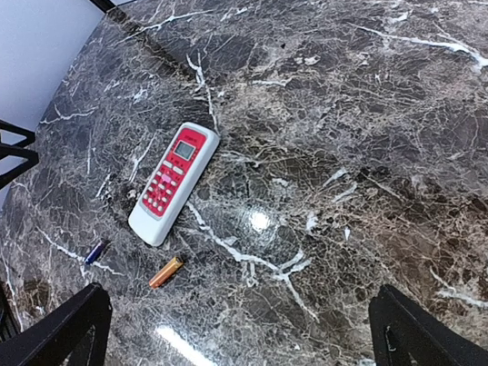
**Question:** What would a ruler say the remote control at pixel 174,182 is, lengthwise?
A) 0.249 m B) 0.134 m
**Answer:** B

**Question:** So how far away from us is the remote control at pixel 174,182 in this picture?
A) 0.191 m B) 0.306 m
**Answer:** B

**Question:** how far is it the dark blue-purple battery at pixel 95,252 to the orange battery at pixel 164,272
A) 0.175 m B) 0.346 m C) 0.125 m D) 0.246 m
**Answer:** C

